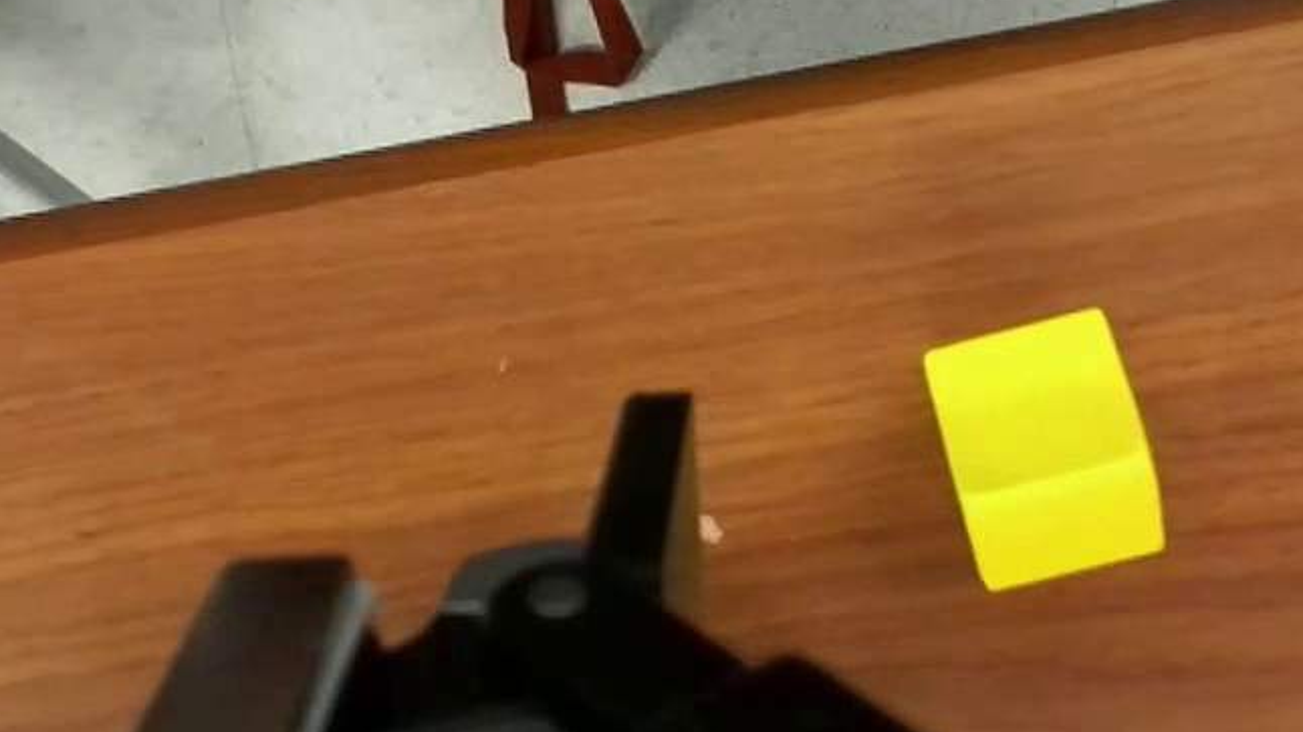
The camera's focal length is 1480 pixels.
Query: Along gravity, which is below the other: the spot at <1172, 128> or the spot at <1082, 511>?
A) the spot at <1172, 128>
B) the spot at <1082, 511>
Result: A
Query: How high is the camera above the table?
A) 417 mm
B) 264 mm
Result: B
